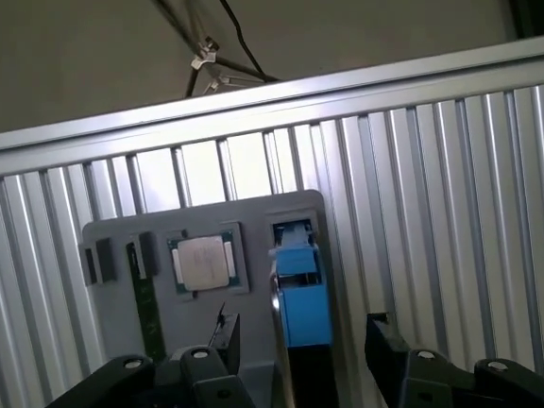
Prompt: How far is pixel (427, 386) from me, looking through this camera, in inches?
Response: 3

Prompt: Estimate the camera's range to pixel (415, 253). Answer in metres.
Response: 0.31

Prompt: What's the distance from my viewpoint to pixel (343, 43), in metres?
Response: 1.08

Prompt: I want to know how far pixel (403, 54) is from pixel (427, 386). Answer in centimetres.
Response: 115

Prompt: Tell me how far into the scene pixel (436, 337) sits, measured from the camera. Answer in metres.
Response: 0.31

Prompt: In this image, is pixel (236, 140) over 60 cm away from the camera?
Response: No

